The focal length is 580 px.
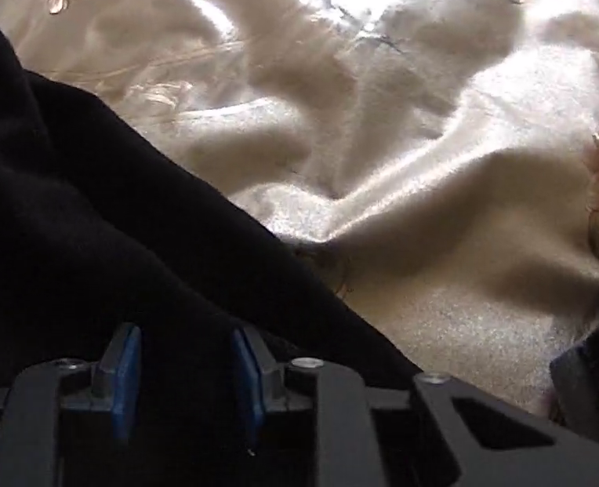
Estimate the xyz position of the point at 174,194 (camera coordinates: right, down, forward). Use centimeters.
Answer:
(-3.5, -1.4, 16.3)

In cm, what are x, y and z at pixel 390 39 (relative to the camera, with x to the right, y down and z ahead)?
(4.5, -9.3, 25.9)

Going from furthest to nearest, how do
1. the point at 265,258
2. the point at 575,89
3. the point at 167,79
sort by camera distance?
the point at 575,89, the point at 167,79, the point at 265,258

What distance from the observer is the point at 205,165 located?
0.682ft

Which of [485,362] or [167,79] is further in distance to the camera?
[167,79]

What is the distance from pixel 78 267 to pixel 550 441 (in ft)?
0.392

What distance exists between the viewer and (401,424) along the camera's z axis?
0.286 ft

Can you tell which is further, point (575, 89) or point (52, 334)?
point (575, 89)

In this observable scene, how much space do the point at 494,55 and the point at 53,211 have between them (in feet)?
0.751

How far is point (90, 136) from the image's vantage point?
168mm

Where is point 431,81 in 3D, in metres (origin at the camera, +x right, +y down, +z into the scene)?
(0.062, -0.072, 0.255)

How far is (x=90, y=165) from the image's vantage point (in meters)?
0.165

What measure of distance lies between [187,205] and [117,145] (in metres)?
0.030

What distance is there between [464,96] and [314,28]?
0.246 ft

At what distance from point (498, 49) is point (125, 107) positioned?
19.1 centimetres

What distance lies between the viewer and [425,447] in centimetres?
7.7

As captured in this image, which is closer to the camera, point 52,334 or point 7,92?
point 52,334

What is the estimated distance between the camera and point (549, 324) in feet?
0.671

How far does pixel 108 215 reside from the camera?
16.1 centimetres

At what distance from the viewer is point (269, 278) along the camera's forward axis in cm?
16.1

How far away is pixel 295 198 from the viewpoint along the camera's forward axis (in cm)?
20.9

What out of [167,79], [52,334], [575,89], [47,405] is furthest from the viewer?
[575,89]
